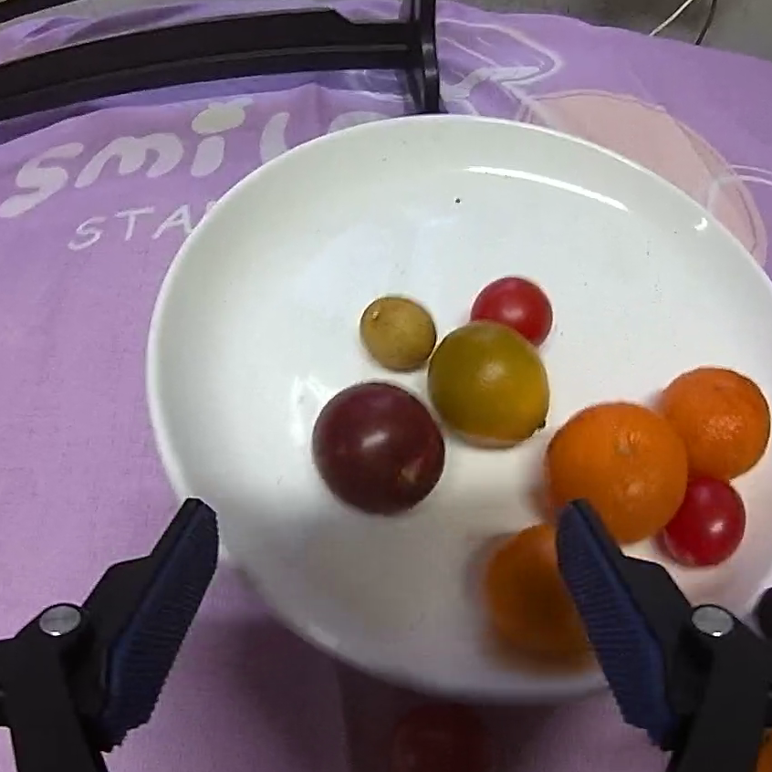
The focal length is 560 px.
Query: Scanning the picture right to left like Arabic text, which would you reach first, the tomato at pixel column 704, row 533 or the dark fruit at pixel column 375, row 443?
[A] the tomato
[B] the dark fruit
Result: A
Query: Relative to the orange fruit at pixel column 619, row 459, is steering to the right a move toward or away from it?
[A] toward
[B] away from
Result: A
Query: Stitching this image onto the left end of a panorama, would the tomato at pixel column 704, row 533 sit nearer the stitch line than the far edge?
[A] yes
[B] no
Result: A
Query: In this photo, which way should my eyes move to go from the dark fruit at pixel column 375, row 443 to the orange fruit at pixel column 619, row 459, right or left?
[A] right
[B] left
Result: A
